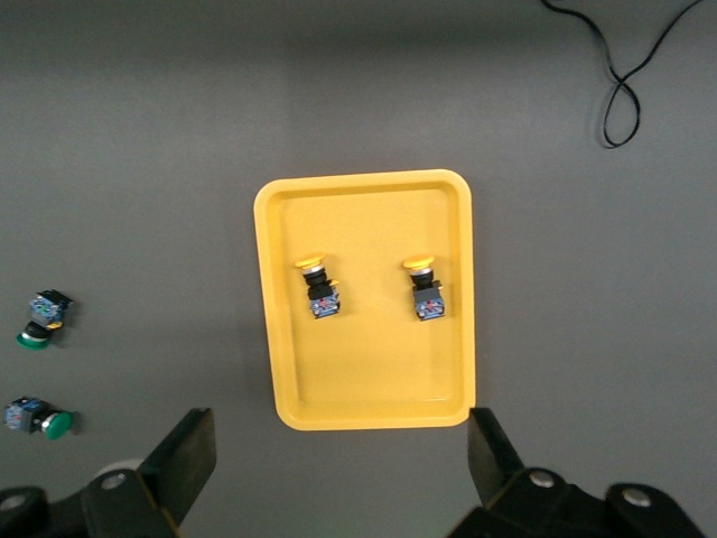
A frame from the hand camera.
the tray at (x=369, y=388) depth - 23.7 inches
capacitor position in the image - Capacitor not found
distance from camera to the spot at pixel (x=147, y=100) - 21.7 inches
